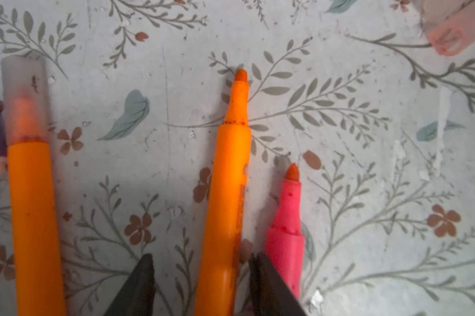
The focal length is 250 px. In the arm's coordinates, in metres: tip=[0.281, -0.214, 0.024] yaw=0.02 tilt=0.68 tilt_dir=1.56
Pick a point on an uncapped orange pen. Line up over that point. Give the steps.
Uncapped orange pen: at (227, 192)
Going straight down, the gripper lands at: (202, 265)
Gap right in the image ≈ 0.010 m
Gap up in the image ≈ 0.025 m
Image right, in the arm's axes = (cos(yaw), sin(yaw)) = (cos(0.02), sin(0.02)) = (1.000, 0.020)
Image up, in the arm's axes = (-sin(yaw), cos(yaw)) = (-0.020, 1.000)
Move = gap right · image right + gap up · image up = 0.010 · (1.000, 0.020) + 0.025 · (-0.020, 1.000) = (0.009, 0.025) m
New position = tip + move = (0.281, -0.214) + (0.009, 0.025) = (0.290, -0.189) m
Length of the move = √(0.009² + 0.025²) = 0.027 m
Lined up before the move (within 0.02 m)? 0.027 ≥ 0.02, so no
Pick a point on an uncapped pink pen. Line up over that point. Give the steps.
Uncapped pink pen: at (287, 223)
Going straight down, the gripper lands at: (202, 265)
Gap right in the image ≈ 0.034 m
Gap up in the image ≈ 0.013 m
Image right, in the arm's axes = (cos(yaw), sin(yaw)) = (cos(0.02), sin(0.02)) = (1.000, 0.020)
Image up, in the arm's axes = (-sin(yaw), cos(yaw)) = (-0.020, 1.000)
Move = gap right · image right + gap up · image up = 0.034 · (1.000, 0.020) + 0.013 · (-0.020, 1.000) = (0.034, 0.014) m
New position = tip + move = (0.281, -0.214) + (0.034, 0.014) = (0.315, -0.200) m
Length of the move = √(0.034² + 0.014²) = 0.037 m
Lined up before the move (within 0.02 m)? 0.037 ≥ 0.02, so no
